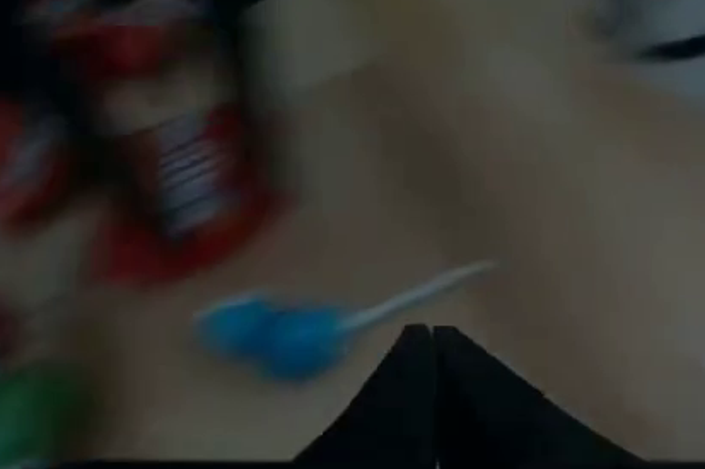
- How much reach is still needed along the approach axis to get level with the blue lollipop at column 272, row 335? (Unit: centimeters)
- 5.3 cm.
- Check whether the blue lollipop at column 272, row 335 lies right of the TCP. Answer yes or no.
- No.
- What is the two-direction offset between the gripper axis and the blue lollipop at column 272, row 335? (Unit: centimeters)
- Left: 4.4 cm and down: 2.6 cm.
